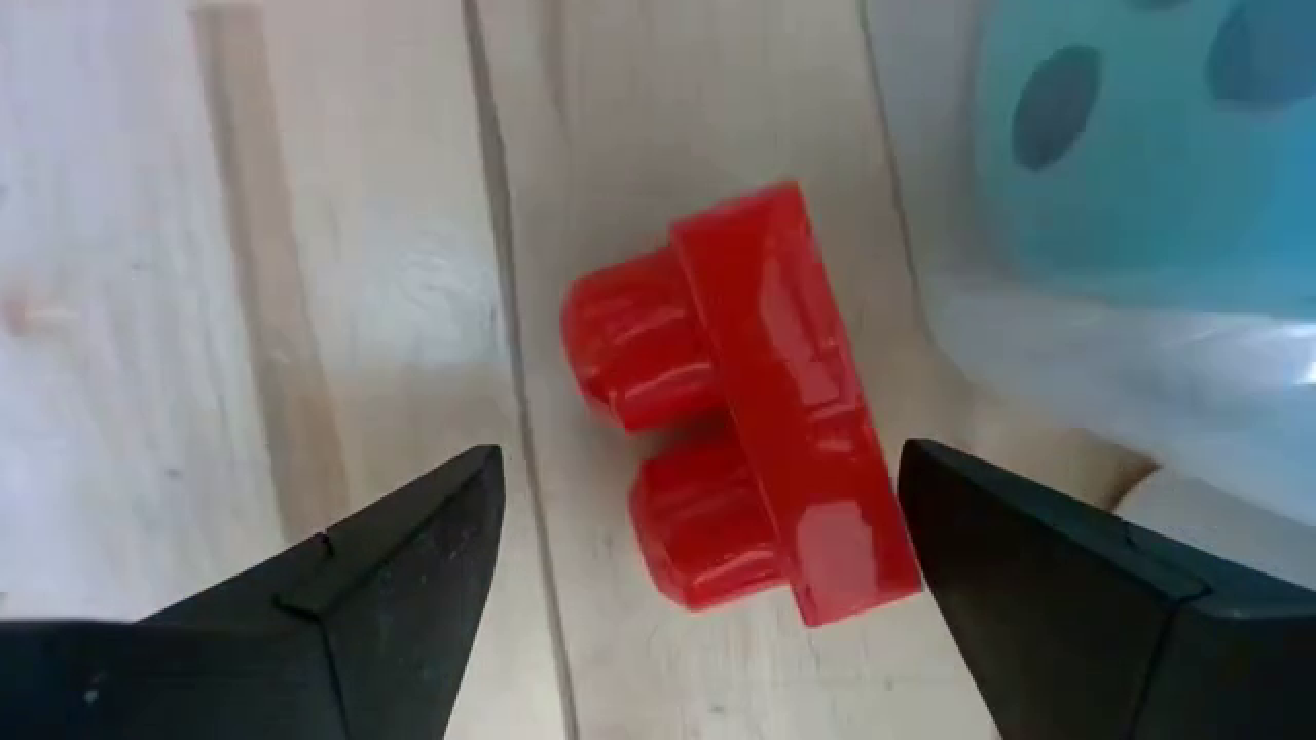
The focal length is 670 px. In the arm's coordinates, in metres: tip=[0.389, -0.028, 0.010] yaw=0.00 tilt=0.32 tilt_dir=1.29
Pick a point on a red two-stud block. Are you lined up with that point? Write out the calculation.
Red two-stud block: pixel (702, 325)
Going straight down, the gripper lands at: (721, 480)
Offset right in the picture ≈ -0.005 m
Offset up in the picture ≈ 0.025 m
Picture right, in the arm's axes = (cos(yaw), sin(yaw)) = (cos(0.00), sin(0.00)) = (1.000, 0.000)
Picture up, in the arm's axes = (-sin(yaw), cos(yaw)) = (0.000, 1.000)
Move = offset right × picture right + offset up × picture up = -0.005 × (1.000, 0.000) + 0.025 × (0.000, 1.000) = (-0.005, 0.025) m
New position = tip + move = (0.389, -0.028) + (-0.005, 0.025) = (0.384, -0.003) m
Length of the move = √((-0.005)² + 0.025²) = 0.025 m
Lined up (within 0.02 m)? 0.025 ≥ 0.02, so no
